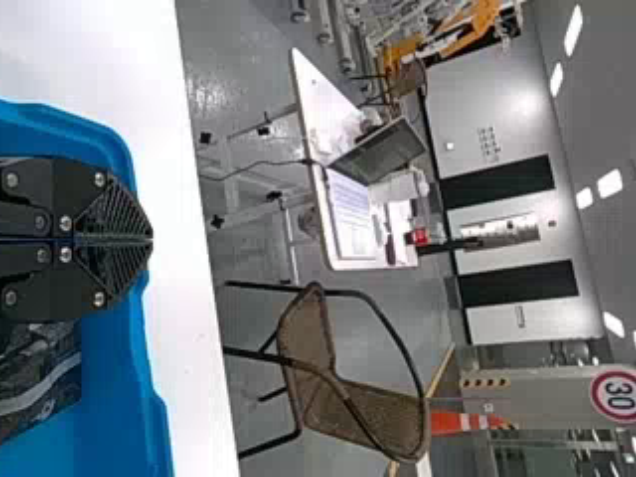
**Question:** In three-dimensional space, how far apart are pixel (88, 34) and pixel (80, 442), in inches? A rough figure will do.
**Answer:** ~14 inches.

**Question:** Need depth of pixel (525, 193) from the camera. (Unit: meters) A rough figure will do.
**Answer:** ~7.66 meters.

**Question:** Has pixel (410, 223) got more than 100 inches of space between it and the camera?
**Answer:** Nope.

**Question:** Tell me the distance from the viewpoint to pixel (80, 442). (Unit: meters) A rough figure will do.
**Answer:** ~0.31 meters.

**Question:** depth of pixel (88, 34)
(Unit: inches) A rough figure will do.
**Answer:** ~16 inches.

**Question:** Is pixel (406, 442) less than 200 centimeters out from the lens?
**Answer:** Yep.

